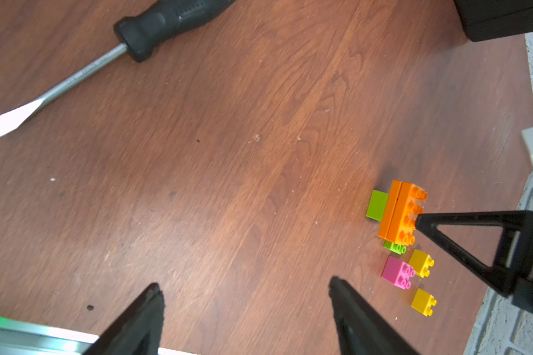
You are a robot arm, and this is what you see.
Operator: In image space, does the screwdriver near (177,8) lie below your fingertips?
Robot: no
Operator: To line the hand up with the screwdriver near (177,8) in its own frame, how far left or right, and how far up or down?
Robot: left 0.042 metres, then up 0.103 metres
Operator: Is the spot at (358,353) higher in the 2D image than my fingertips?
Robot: no
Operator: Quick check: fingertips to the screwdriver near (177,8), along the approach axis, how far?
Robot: 0.089 metres
